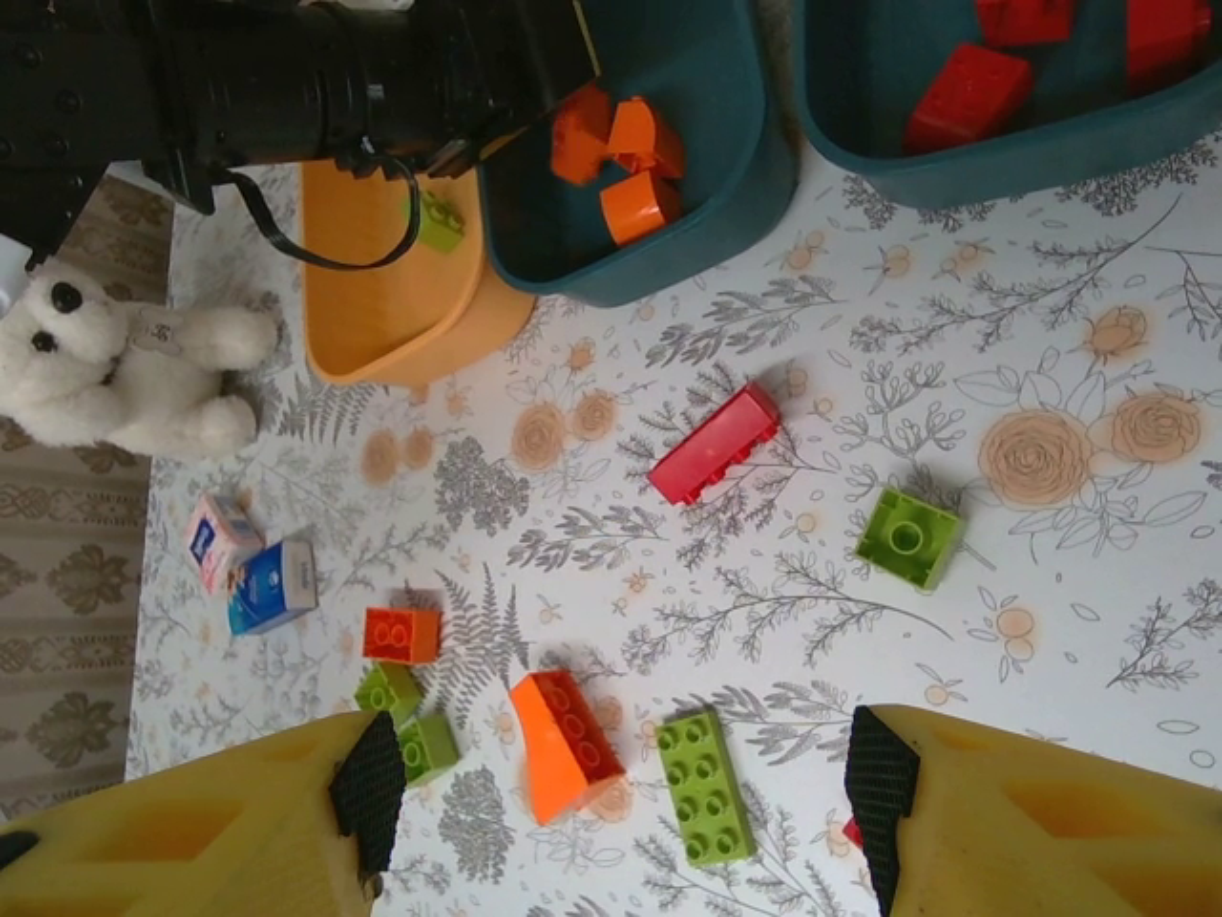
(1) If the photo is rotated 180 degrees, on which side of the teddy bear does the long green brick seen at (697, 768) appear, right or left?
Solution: Left.
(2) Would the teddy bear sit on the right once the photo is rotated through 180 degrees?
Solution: Yes.
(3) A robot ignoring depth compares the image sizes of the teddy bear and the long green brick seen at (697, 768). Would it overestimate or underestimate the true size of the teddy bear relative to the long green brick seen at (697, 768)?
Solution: Underestimate.
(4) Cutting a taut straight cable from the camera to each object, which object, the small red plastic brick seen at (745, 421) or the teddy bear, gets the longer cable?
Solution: The teddy bear.
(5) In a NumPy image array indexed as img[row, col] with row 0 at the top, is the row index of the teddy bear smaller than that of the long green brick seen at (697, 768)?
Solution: Yes.
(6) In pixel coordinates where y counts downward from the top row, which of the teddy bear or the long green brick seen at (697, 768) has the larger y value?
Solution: The long green brick.
